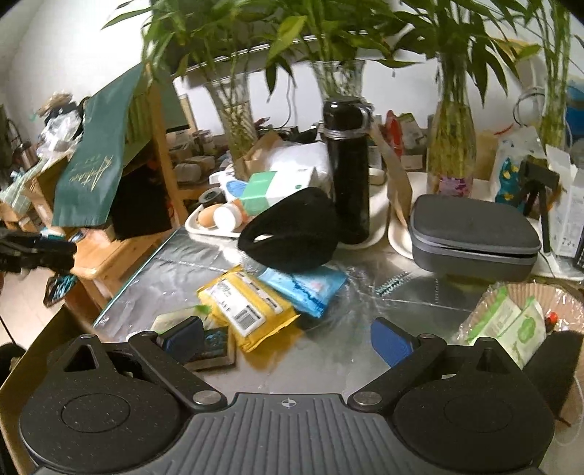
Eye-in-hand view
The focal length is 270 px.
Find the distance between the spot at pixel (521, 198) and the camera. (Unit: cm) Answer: Looks like 37.6 cm.
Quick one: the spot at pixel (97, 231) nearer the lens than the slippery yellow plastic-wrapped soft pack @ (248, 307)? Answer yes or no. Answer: No
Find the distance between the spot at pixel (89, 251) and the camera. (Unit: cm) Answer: Roughly 69.5 cm.
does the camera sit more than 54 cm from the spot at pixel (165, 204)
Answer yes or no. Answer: Yes
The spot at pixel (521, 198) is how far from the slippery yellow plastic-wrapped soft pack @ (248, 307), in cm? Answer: Estimated: 53.1 cm.
